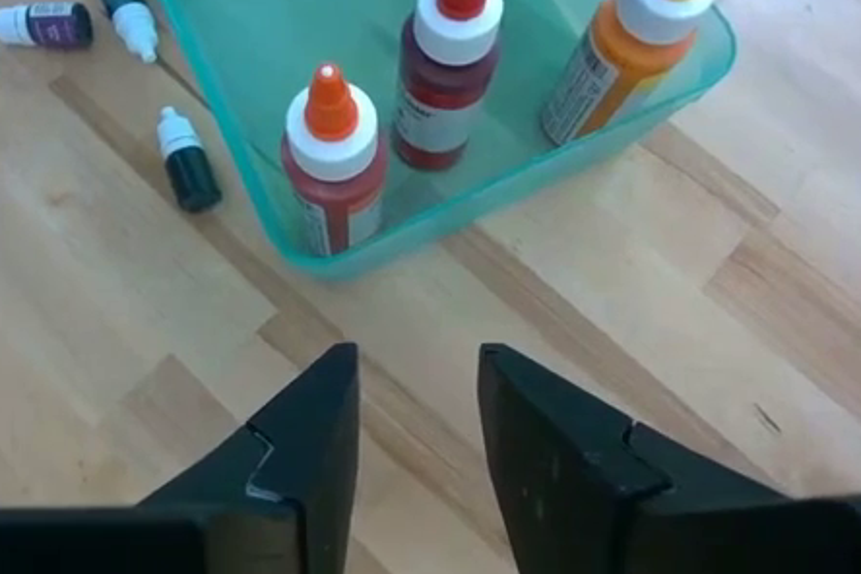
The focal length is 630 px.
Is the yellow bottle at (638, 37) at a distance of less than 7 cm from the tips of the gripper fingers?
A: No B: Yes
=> A: No
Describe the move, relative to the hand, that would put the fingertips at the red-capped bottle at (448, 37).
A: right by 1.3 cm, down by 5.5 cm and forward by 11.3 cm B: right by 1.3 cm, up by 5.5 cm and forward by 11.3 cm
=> B: right by 1.3 cm, up by 5.5 cm and forward by 11.3 cm
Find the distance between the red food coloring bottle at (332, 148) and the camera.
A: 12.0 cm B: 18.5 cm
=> B: 18.5 cm
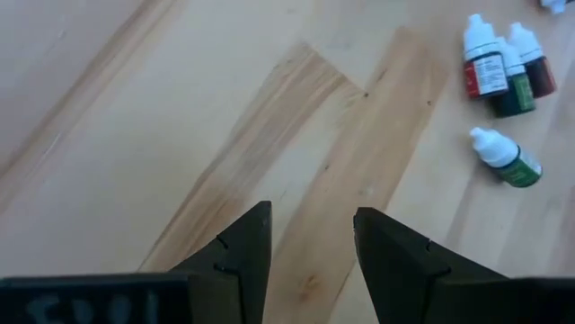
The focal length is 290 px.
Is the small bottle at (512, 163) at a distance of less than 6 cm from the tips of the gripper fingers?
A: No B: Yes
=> A: No
